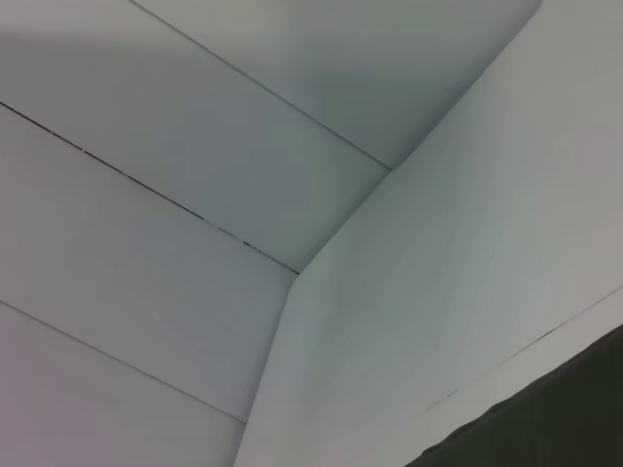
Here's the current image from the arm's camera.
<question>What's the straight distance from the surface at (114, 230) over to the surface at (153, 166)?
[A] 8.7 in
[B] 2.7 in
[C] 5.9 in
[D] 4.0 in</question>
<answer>C</answer>
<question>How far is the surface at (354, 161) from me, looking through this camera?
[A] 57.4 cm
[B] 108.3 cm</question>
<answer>B</answer>
